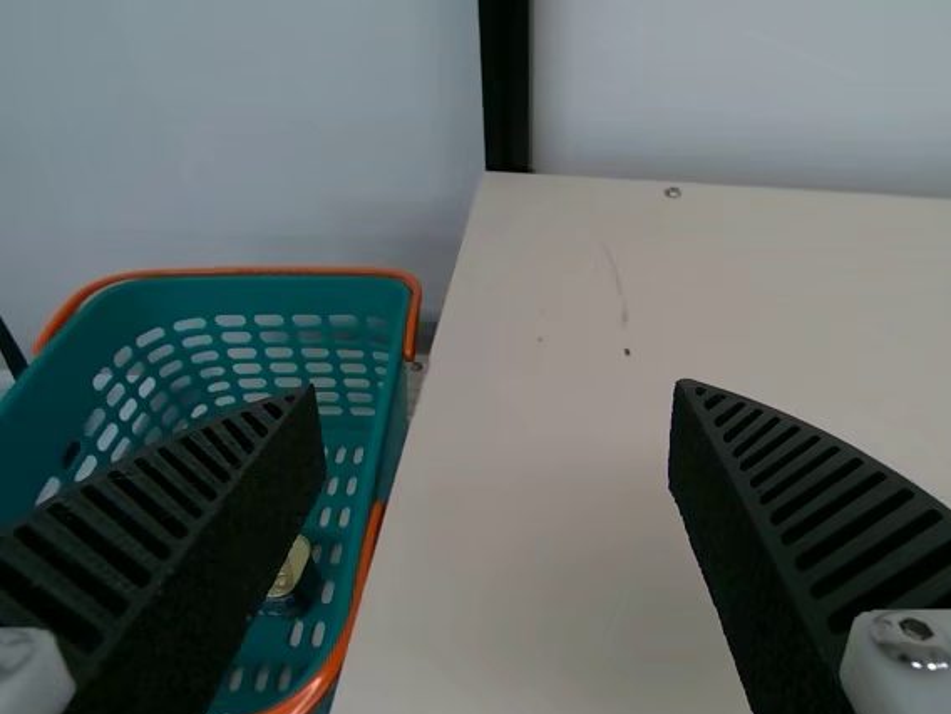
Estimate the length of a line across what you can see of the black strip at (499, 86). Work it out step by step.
Actual size ≈ 3.9 cm
Opposite edges: (483, 86), (529, 86)
Apparent size = 529 - 483 = 46 px
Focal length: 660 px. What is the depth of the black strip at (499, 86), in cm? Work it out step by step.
Distance = focal length * actual size / apparent size = 660 * 3.9 / 46 = 56.0 cm
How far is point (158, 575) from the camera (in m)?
0.083
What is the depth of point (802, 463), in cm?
10.0
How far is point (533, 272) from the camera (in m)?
0.490
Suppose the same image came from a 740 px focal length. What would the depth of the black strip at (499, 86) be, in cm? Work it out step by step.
Distance = focal length * actual size / apparent size = 740 * 3.9 / 46 = 62.7 cm
